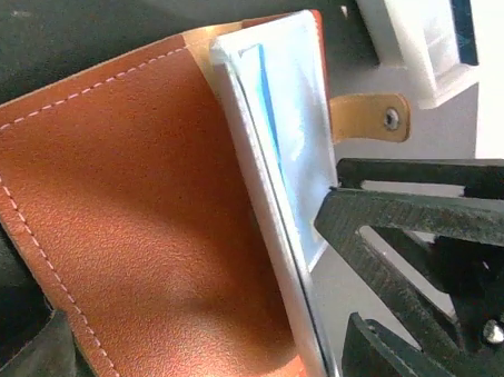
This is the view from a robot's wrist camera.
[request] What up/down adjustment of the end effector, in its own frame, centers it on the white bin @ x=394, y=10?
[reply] Aligning the fingers with the white bin @ x=394, y=10, as seen in the wrist camera, takes a vertical move of 60 millimetres up.
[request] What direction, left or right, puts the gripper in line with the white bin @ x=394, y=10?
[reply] Compared with the jaws, the white bin @ x=394, y=10 is off to the right.
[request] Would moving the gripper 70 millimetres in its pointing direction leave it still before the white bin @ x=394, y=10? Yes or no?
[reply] yes
